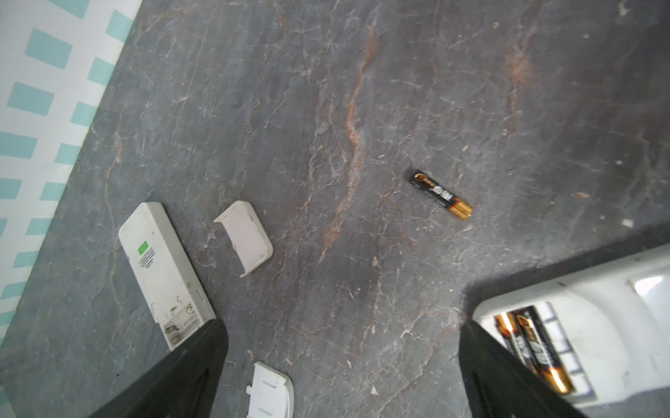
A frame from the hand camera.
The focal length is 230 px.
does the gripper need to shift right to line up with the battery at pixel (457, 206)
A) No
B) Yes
B) Yes
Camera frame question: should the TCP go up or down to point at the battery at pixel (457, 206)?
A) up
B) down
A) up
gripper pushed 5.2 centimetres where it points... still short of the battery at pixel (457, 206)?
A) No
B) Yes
B) Yes
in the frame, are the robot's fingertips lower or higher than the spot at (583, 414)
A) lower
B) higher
B) higher
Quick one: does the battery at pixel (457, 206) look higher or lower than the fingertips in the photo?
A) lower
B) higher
B) higher
